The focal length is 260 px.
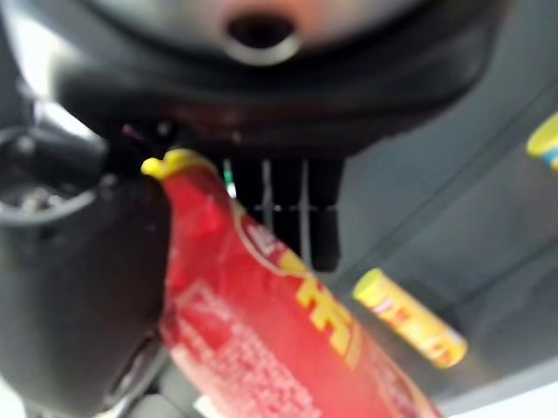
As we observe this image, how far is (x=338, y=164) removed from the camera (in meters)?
0.10

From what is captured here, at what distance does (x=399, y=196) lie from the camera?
0.50m

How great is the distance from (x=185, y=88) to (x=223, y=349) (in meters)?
0.07

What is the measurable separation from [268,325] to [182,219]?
0.04 meters

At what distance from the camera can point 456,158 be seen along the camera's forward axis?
43.6 cm

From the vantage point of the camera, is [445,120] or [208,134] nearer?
[208,134]

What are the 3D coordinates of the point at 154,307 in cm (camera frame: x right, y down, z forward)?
(-3.1, 2.3, 6.7)

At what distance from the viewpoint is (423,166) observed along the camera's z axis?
46.3 cm

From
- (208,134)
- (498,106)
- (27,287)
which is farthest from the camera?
(498,106)

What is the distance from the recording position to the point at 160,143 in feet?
0.22

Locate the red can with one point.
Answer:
[261,322]

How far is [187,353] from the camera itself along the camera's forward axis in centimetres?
7.5

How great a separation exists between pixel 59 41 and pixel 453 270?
1.947 feet

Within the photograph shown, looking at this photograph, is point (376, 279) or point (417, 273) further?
point (417, 273)

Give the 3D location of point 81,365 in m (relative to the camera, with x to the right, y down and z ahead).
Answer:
(-0.042, 0.032, 0.056)

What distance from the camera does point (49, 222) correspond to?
0.05 m

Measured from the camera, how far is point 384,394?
82 millimetres

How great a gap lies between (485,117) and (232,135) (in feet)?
1.60
